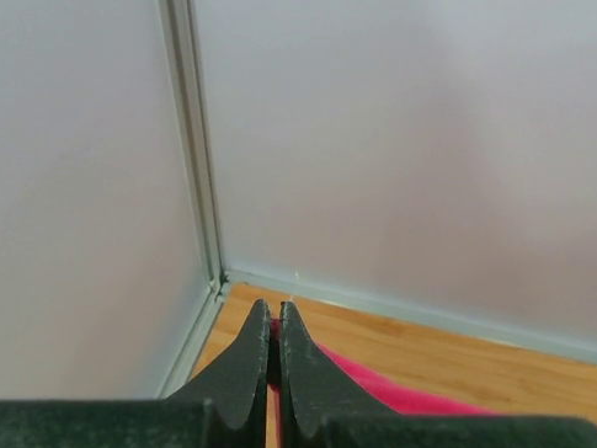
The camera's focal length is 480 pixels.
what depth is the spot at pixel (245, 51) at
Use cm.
56.8 cm

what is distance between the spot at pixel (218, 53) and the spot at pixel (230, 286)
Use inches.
16.0 in

